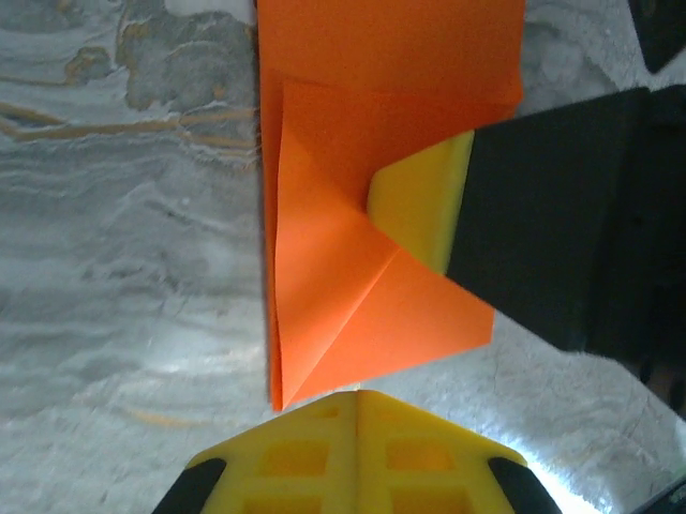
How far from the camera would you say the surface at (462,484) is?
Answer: 0.057 meters.
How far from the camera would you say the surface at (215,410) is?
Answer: 0.124 meters.
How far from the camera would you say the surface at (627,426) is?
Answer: 0.265 meters.
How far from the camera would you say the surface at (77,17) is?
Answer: 0.088 meters.
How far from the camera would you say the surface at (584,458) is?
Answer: 0.247 meters.
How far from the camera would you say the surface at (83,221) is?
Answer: 0.097 meters.
